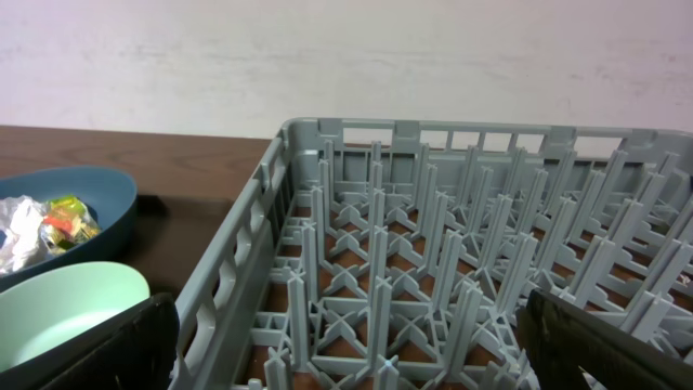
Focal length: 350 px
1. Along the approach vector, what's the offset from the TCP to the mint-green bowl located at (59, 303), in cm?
13.7 centimetres
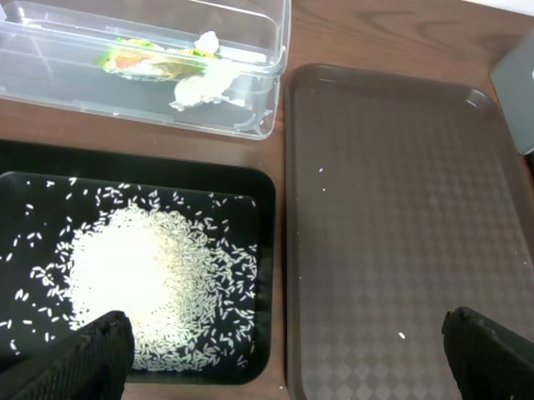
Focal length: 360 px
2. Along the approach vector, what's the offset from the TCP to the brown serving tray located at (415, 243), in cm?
25.6 centimetres
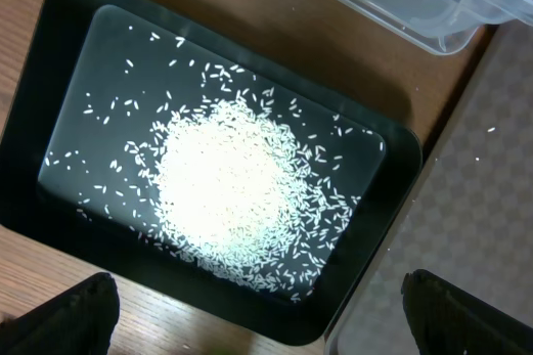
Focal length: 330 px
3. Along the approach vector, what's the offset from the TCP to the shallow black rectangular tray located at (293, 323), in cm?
12.3 centimetres
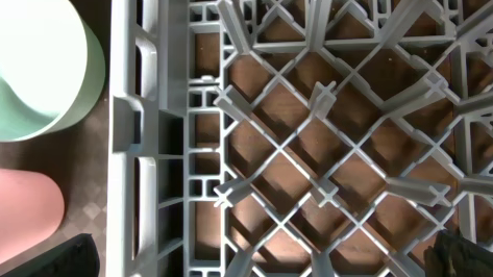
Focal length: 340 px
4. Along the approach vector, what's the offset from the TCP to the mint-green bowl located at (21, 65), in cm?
21.2 centimetres
